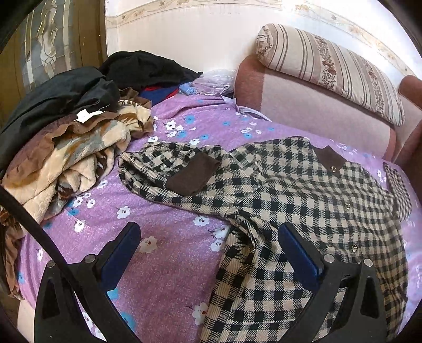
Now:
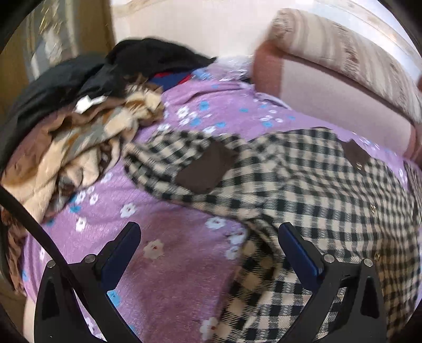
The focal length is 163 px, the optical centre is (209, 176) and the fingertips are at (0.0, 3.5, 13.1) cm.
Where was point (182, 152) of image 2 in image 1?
[171, 161]
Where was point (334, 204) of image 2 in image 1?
[307, 203]
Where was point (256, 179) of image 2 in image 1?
[236, 182]
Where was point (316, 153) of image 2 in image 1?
[291, 160]
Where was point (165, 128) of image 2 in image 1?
[155, 140]
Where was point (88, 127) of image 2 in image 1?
[87, 137]
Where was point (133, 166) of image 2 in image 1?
[128, 173]
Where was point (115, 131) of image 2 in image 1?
[112, 141]
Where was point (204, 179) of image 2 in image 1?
[191, 184]
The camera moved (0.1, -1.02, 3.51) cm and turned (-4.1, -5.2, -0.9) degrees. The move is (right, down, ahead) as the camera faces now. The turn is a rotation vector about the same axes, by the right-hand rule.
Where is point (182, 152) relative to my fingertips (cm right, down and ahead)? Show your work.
Same point in image 1: (171, 161)
Lens distortion: small
Without the rotation = (171, 161) rotated by (4.1, 5.2, 0.9) degrees = (186, 149)
Disparity in x = 186 - 182 = 4 px, too small to triangulate
Depth ≈ 25.0 cm
Right of the camera = (x - centre x) × depth / focal length = (182 - 209) × 25.0 / 163 = -4.1 cm
Down from the camera = (y - centre y) × depth / focal length = (152 - 176) × 25.0 / 163 = -3.7 cm
Offset = (right, down, depth) - fingertips = (-4.1, -3.7, 25.0) - (0.0, 3.5, 13.1) = (-4.1, -7.2, 11.9) cm
Would closing now pinch that exact spot? no
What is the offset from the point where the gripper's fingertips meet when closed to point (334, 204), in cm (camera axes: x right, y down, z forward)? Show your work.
Same point in image 1: (307, 203)
Lens distortion: too large to triangulate
Depth ≈ 17.2 cm
Right of the camera ≈ 17.0 cm
Down from the camera ≈ 3.9 cm
Offset = (right, down, depth) - fingertips = (17.0, 3.9, 17.2) - (0.0, 3.5, 13.1) = (17.0, 0.4, 4.1) cm
Would closing now pinch that exact spot? no
